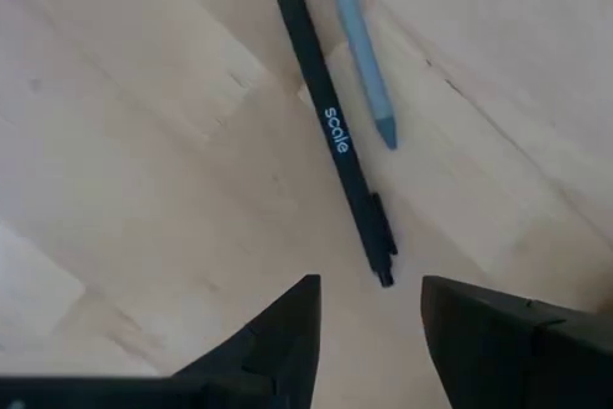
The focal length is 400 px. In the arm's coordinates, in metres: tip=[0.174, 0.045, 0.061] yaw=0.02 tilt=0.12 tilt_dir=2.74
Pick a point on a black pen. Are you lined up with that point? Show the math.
Black pen: at (371, 221)
Spot straight below the gripper: (381, 214)
Error right in the picture ≈ -0.004 m
Error up in the picture ≈ -0.003 m
Picture right, in the arm's axes = (cos(yaw), sin(yaw)) = (cos(0.02), sin(0.02)) = (1.000, 0.020)
Picture up, in the arm's axes = (-sin(yaw), cos(yaw)) = (-0.020, 1.000)
Move = error right × picture right + error up × picture up = -0.004 × (1.000, 0.020) + (-0.003) × (-0.020, 1.000) = (-0.004, -0.003) m
Target = tip + move = (0.174, 0.045) + (-0.004, -0.003) = (0.170, 0.042) m
Length of the move = √((-0.004)² + (-0.003)²) = 0.005 m
Lined up (within 0.02 m)? 0.005 < 0.02, so yes
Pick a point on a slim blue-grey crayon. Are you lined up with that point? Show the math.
Slim blue-grey crayon: at (380, 92)
Spot straight below the gripper: (381, 214)
Error right in the picture ≈ -0.002 m
Error up in the picture ≈ 0.051 m
Picture right, in the arm's axes = (cos(yaw), sin(yaw)) = (cos(0.02), sin(0.02)) = (1.000, 0.020)
Picture up, in the arm's axes = (-sin(yaw), cos(yaw)) = (-0.020, 1.000)
Move = error right × picture right + error up × picture up = -0.002 × (1.000, 0.020) + 0.051 × (-0.020, 1.000) = (-0.003, 0.051) m
Target = tip + move = (0.174, 0.045) + (-0.003, 0.051) = (0.171, 0.096) m
Length of the move = √((-0.003)² + 0.051²) = 0.051 m
Lined up (within 0.02 m)? 0.051 ≥ 0.02, so no
